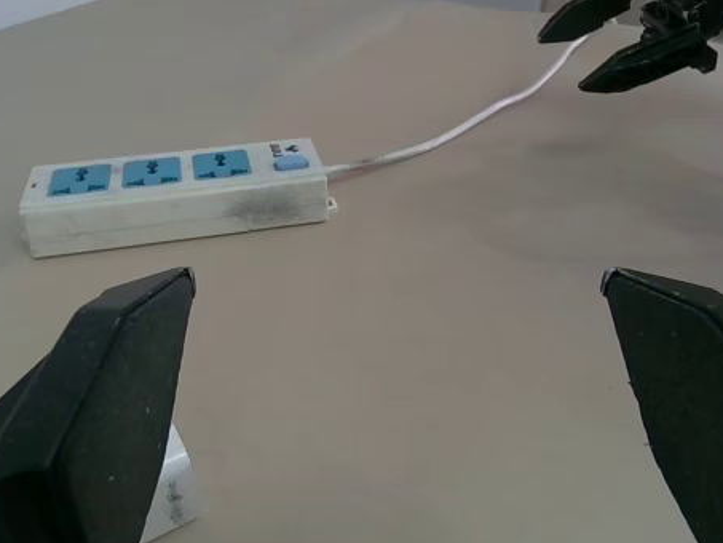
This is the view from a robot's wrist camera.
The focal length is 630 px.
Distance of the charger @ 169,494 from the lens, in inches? 8.8in
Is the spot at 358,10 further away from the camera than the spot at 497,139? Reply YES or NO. YES
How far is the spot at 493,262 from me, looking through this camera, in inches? 14.5in
